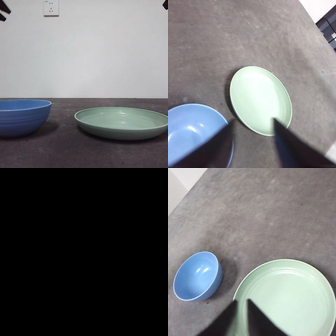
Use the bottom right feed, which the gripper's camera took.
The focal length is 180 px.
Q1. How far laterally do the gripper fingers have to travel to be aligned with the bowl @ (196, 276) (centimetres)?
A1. left 12.4 cm

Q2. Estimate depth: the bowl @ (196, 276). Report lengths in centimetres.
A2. approx. 49.8 cm

